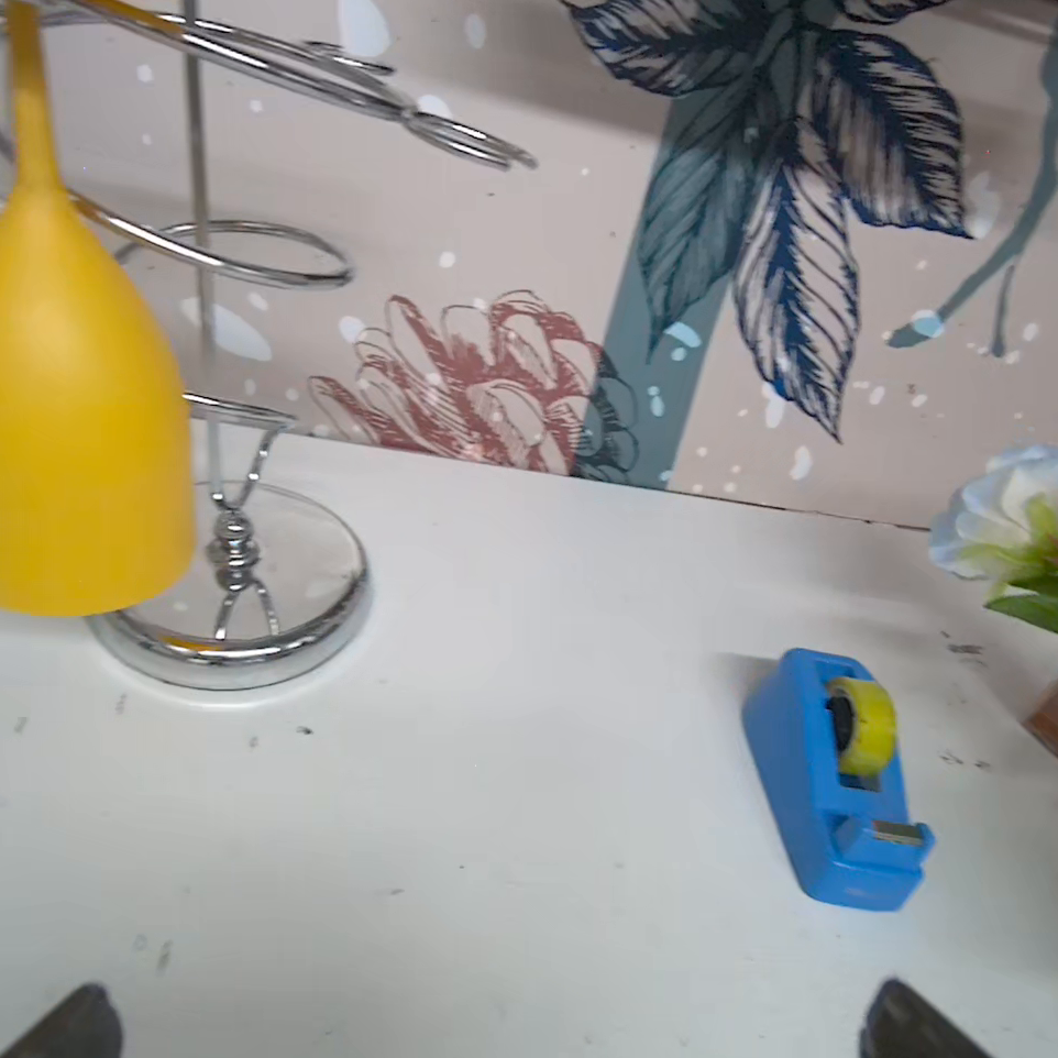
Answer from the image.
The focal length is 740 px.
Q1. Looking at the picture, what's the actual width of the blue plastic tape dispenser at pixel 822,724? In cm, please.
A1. 6.5

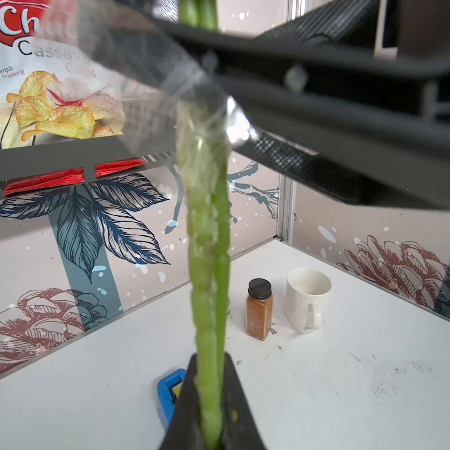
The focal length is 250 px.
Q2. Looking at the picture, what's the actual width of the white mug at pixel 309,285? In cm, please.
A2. 6.5

